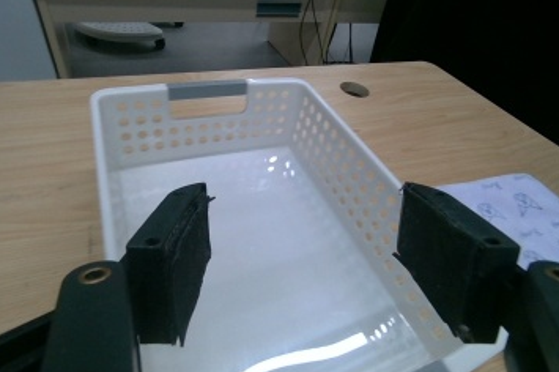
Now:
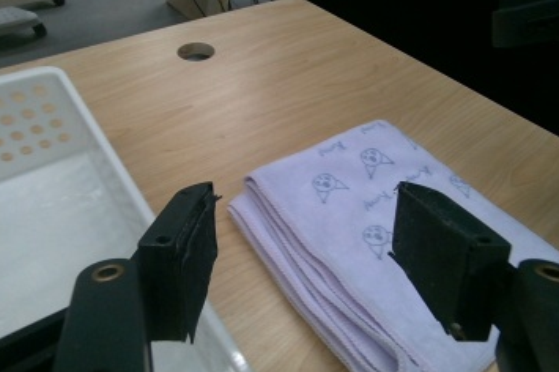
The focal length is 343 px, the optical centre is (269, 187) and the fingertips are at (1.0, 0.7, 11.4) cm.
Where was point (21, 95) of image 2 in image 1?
[275, 94]
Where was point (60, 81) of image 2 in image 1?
[308, 90]
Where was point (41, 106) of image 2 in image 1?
[281, 105]
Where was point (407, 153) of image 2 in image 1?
[553, 204]
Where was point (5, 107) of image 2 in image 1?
[262, 100]
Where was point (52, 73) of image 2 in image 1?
[301, 84]
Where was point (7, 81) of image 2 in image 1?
[274, 82]
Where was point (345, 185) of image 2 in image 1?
[503, 215]
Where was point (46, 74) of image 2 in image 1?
[297, 84]
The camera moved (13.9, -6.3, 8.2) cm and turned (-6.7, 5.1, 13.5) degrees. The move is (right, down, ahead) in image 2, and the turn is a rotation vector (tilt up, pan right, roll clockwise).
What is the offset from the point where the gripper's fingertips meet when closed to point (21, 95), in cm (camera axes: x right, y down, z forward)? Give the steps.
In image 1: (275, 94)
Lens distortion: small
With the camera's turn undone = (275, 94) rotated by (6.7, -5.1, -13.5) degrees = (217, 54)
Disparity in x = 217 - 21 = 196 px
Pixels from centre = 217 - 269 = -52 px
Depth = (focal length * move right - pixels from centre * move ahead) / disparity = (343 * 13.9 - (-52) * 8.2) / 196 = (4767.7 - (-426.4)) / 196 = 5194.1 / 196 = 26.5 cm
Right of the camera ≈ -19.4 cm
Down from the camera ≈ -7.2 cm
From the fingertips = (right, down, depth) - fingertips = (-19.4, -7.2, 26.5) - (1.0, 0.7, 11.4) = (-20.4, -7.9, 15.1) cm
Between the fingers? no
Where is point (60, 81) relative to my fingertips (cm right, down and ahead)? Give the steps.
In image 1: (308, 90)
Lens distortion: small
With the camera's turn undone = (308, 90) rotated by (6.7, -5.1, -13.5) degrees = (249, 43)
Disparity in x = 249 - 60 = 189 px
Pixels from centre = 249 - 269 = -20 px
Depth = (focal length * move right - pixels from centre * move ahead) / disparity = (343 * 13.9 - (-20) * 8.2) / 189 = (4767.7 - (-164)) / 189 = 4931.7 / 189 = 26.1 cm
Right of the camera ≈ -16.1 cm
Down from the camera ≈ -8.2 cm
From the fingertips = (right, down, depth) - fingertips = (-16.1, -8.2, 26.1) - (1.0, 0.7, 11.4) = (-17.1, -8.9, 14.7) cm
Between the fingers? no
